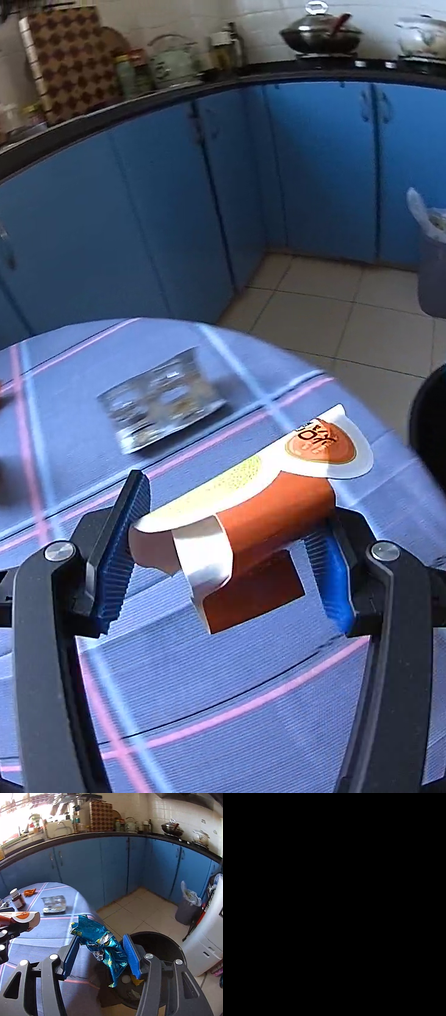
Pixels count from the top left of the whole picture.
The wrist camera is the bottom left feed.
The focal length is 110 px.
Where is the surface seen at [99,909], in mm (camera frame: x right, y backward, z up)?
(-127, -1154, -57)

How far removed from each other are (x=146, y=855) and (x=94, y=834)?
0.806 m

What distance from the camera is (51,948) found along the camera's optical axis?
0.174 m

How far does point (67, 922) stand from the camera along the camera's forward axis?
0.749 feet

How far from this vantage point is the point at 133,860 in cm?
111.3

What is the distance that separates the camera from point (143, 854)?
119.6cm

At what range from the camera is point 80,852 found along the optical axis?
66.9 centimetres

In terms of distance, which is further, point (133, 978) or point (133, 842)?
point (133, 842)

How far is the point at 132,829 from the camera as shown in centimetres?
118.9

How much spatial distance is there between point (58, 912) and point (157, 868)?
1276mm

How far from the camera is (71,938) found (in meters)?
0.195

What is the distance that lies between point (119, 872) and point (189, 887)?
0.835 metres

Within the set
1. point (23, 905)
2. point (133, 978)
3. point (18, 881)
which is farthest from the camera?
point (18, 881)

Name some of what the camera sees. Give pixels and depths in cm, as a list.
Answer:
- black countertop (70,838): 56.8 cm

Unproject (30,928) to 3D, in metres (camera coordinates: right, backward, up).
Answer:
(-0.116, -0.117, -0.034)

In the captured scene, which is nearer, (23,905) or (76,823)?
(23,905)

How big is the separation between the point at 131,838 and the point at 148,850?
349mm

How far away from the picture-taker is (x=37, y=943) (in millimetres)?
177
